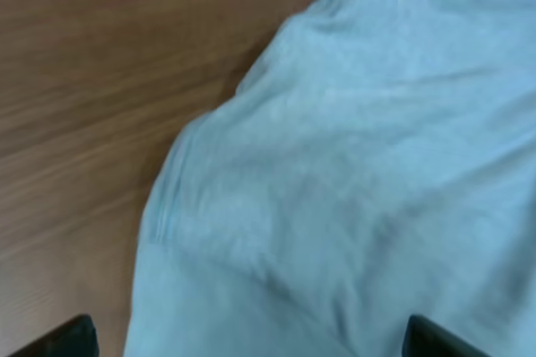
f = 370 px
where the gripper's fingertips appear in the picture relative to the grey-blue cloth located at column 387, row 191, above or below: Below.
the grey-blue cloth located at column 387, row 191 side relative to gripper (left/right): Right.
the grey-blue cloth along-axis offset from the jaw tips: 15 cm.
